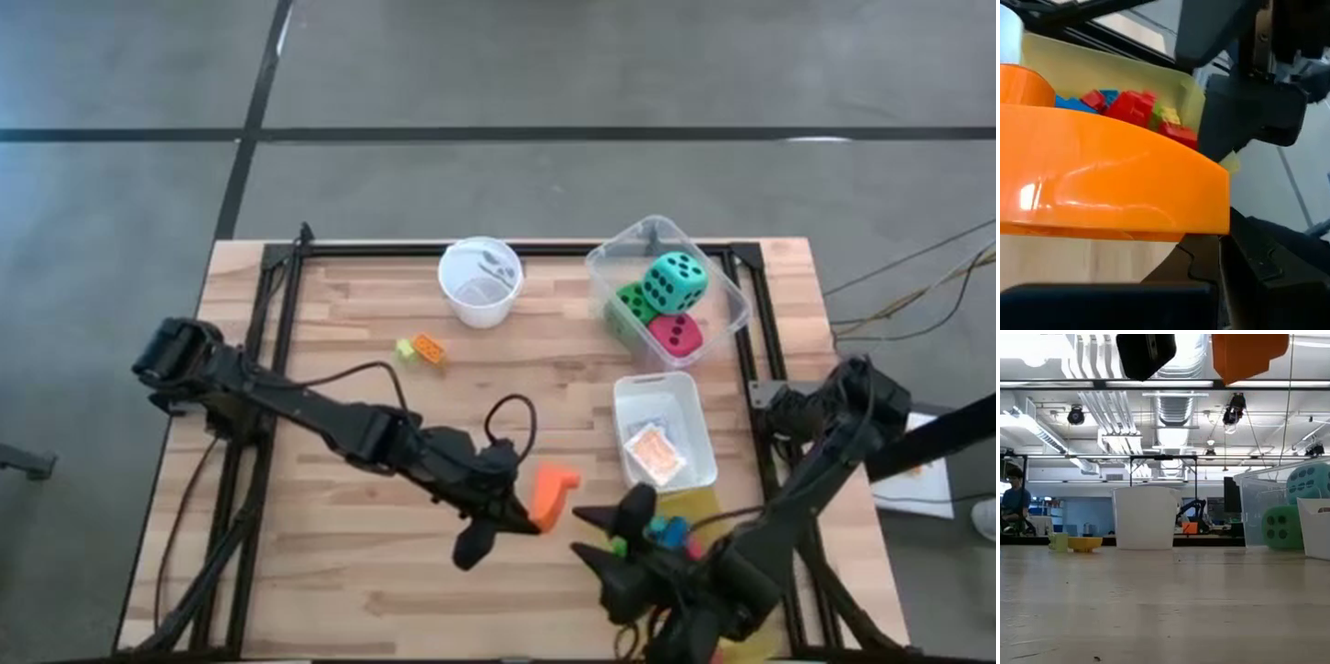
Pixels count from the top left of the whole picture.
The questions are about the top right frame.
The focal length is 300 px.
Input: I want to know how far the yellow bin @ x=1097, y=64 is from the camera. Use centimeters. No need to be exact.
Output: Approximately 40 centimeters.
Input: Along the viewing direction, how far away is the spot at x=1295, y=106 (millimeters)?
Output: Approximately 177 millimeters.
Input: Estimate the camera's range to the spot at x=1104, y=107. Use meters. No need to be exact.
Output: Approximately 0.38 meters.
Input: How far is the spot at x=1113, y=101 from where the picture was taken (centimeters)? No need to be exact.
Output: Approximately 37 centimeters.
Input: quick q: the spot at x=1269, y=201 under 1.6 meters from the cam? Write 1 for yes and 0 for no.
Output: 0
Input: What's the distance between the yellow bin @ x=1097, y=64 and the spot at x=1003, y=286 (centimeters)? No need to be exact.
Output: Approximately 28 centimeters.
